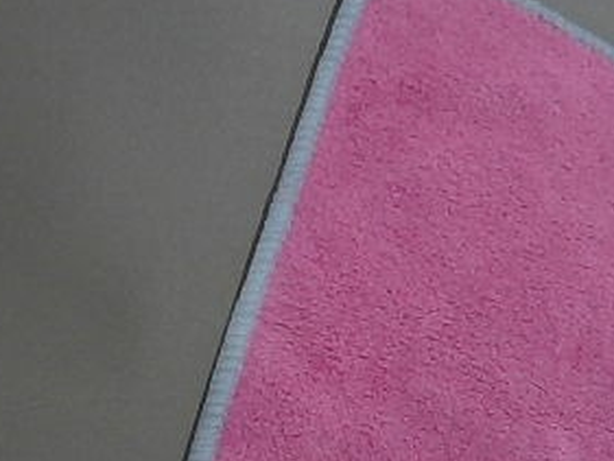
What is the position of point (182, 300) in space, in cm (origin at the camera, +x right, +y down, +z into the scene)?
(-3.2, 1.8, 25.9)

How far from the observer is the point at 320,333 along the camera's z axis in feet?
0.89

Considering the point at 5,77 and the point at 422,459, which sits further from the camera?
the point at 422,459

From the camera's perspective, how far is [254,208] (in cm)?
27.0

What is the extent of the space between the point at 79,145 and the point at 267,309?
6.4cm

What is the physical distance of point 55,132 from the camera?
0.25 m

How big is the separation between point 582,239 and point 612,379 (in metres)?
0.04

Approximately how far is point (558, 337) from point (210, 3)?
14.1 cm

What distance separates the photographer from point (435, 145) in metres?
0.29

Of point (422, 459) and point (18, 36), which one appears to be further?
point (422, 459)

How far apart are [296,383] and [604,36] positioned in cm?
15.5

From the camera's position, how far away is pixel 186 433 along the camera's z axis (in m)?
0.26

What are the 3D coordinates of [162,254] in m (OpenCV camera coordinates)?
(-0.036, 0.006, 0.258)

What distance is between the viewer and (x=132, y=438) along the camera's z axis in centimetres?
25.1

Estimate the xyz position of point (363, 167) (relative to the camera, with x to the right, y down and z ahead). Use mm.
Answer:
(16, -18, 283)

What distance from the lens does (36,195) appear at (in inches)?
9.71

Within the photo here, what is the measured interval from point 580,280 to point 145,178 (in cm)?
13.8

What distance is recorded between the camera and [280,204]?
0.894 feet

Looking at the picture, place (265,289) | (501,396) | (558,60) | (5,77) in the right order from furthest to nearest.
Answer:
(558,60) → (501,396) → (265,289) → (5,77)

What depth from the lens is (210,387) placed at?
0.26 m

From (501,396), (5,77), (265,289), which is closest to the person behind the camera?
(5,77)

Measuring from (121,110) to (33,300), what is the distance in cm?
5.2

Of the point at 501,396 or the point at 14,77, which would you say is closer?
the point at 14,77
